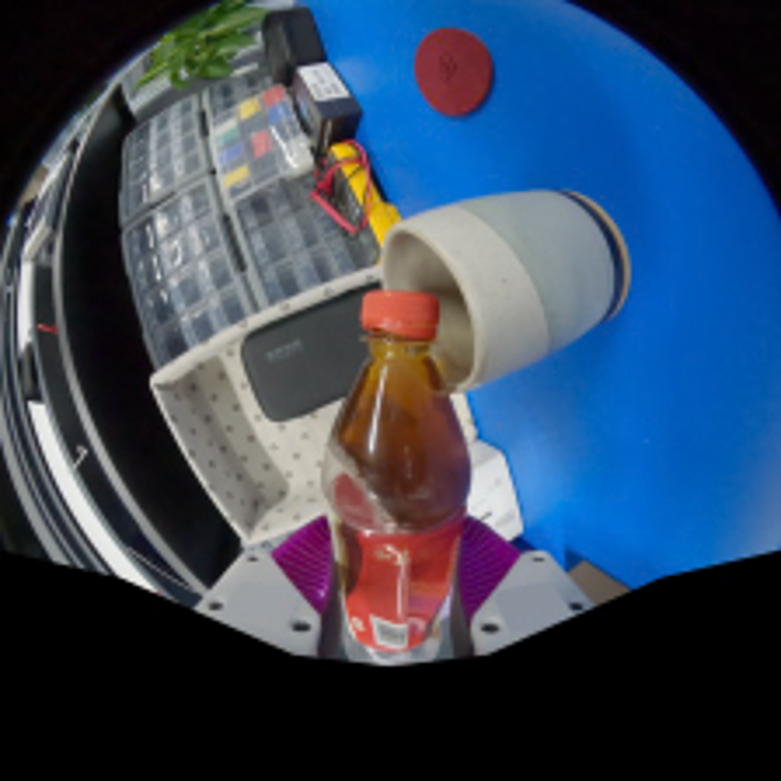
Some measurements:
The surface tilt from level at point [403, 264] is 83°.
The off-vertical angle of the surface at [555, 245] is 1°.
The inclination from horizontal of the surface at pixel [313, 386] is 89°.
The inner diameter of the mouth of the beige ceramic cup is 0.06 m.
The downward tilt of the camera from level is 10°.
